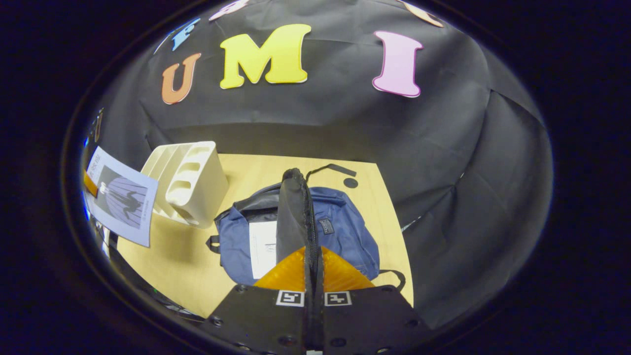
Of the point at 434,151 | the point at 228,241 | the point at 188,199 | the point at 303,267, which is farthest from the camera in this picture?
the point at 434,151

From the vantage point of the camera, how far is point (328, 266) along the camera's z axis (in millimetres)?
106

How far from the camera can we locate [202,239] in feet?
1.33

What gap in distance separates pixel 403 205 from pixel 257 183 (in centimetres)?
71.7

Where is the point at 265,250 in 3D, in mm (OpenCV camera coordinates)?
(-116, 162, 368)

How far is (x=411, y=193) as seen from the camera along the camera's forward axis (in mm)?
695

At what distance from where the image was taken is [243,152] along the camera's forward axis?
718 mm

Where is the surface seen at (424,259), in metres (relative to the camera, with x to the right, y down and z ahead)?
(0.620, 0.416, 0.669)

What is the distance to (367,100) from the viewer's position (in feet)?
1.44

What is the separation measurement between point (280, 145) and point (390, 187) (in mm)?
546

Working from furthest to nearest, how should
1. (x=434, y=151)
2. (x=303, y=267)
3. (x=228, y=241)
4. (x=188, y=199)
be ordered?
(x=434, y=151), (x=228, y=241), (x=188, y=199), (x=303, y=267)

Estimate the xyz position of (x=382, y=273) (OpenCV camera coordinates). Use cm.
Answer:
(18.0, 23.6, 34.1)

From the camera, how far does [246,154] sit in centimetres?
73.3

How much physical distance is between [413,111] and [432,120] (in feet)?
0.28

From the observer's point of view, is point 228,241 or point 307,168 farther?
point 307,168

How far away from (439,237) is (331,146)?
29.00 inches

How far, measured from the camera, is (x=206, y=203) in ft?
1.38

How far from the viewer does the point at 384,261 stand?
369mm

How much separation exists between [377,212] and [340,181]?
0.647 feet

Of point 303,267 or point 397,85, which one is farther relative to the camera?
point 397,85

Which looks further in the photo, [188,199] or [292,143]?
[292,143]

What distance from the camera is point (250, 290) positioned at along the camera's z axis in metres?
0.07

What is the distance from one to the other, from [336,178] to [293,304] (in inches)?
22.79
